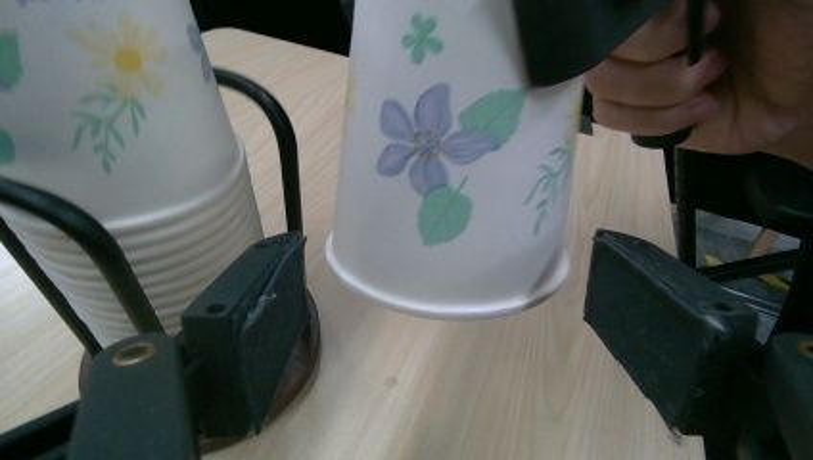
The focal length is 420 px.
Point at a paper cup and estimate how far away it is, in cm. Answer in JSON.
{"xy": [447, 238], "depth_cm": 9.3}
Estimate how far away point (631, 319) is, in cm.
8.3
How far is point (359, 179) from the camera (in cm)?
9.7
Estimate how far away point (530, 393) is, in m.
0.214
